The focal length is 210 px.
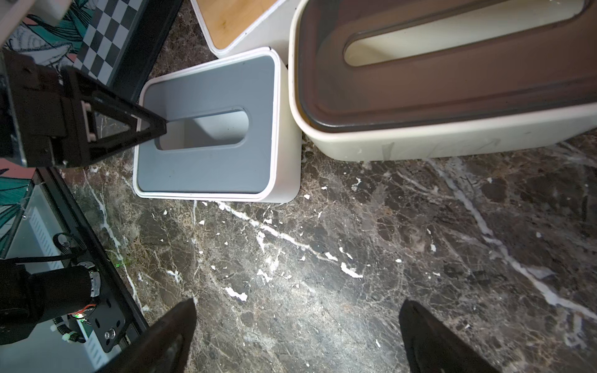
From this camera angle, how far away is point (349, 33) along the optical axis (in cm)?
14.4

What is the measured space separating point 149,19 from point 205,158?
254mm

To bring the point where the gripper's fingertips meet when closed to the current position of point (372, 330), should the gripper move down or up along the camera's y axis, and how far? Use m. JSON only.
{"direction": "down", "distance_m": 0.066}

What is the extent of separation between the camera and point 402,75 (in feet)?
0.426

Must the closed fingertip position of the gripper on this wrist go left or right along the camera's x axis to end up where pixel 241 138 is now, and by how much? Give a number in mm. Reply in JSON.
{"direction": "left", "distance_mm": 57}

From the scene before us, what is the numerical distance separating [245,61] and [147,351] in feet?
0.652

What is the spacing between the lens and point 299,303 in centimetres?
21.4

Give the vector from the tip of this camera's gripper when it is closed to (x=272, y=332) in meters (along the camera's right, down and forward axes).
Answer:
(-0.025, 0.089, 0.128)

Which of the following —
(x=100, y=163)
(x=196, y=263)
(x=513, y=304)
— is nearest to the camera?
(x=513, y=304)

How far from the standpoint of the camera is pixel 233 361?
238mm

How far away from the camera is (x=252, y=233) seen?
24.0 cm

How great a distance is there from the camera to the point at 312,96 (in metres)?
0.148

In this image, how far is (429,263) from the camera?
0.175m

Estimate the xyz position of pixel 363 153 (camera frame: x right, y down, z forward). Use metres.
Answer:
(0.052, -0.027, 0.160)

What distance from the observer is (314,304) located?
0.682 feet

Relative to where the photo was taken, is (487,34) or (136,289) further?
(136,289)

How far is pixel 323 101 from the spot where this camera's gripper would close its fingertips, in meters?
0.121

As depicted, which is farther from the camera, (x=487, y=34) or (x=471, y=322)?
(x=471, y=322)

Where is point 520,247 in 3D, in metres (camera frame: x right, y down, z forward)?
(0.167, 0.038, 0.155)

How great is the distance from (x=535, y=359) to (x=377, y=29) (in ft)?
0.790

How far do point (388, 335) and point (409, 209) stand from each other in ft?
0.340

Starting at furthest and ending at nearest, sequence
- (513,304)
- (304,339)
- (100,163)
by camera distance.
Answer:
(100,163) > (304,339) > (513,304)

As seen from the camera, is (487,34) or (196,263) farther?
(196,263)

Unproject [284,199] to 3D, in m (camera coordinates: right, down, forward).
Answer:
(-0.011, 0.007, 0.206)

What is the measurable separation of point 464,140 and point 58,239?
59.7 centimetres

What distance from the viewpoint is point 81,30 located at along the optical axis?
38.7cm

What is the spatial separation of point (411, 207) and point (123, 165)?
1.355ft
